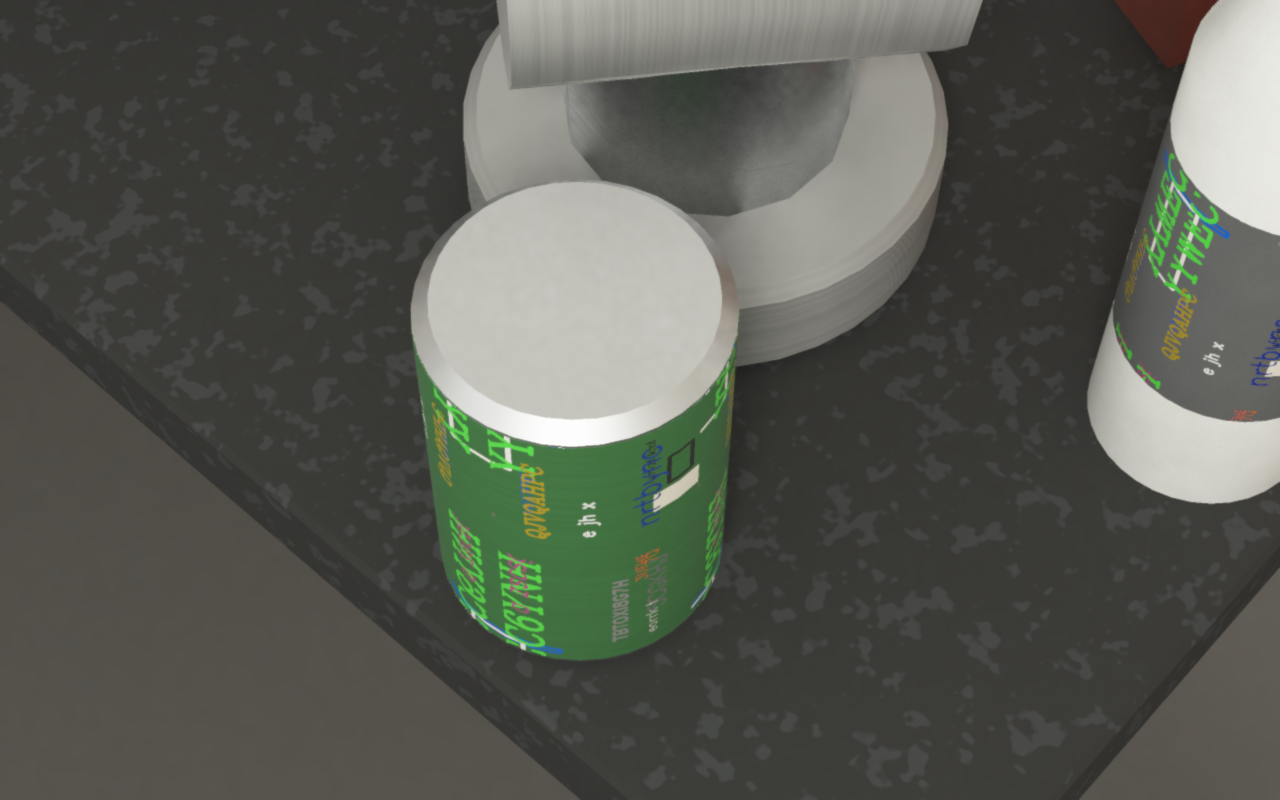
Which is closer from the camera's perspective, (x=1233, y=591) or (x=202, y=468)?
(x=1233, y=591)

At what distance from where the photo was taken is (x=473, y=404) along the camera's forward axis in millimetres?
498

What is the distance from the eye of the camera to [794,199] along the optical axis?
0.623 meters

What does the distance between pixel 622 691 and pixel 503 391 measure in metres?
0.114

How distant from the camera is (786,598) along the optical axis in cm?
59.5

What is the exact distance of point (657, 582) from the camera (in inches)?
21.91

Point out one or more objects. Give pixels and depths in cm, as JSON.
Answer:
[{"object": "can", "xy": [577, 414], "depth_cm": 49.5}]

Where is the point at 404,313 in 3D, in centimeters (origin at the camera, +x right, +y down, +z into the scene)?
(-6.6, -2.4, 64.5)

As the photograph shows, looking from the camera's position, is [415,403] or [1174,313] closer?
[1174,313]

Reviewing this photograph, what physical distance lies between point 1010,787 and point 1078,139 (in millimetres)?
212

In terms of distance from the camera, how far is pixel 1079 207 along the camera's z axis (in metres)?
0.667

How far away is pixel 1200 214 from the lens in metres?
0.528

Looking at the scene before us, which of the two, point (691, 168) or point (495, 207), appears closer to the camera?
point (495, 207)

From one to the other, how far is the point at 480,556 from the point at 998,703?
0.138m

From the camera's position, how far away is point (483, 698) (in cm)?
59.6

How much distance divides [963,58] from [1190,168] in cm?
18.4

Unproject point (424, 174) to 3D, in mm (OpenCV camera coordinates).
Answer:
(-63, -66, 672)

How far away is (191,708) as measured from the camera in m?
1.528
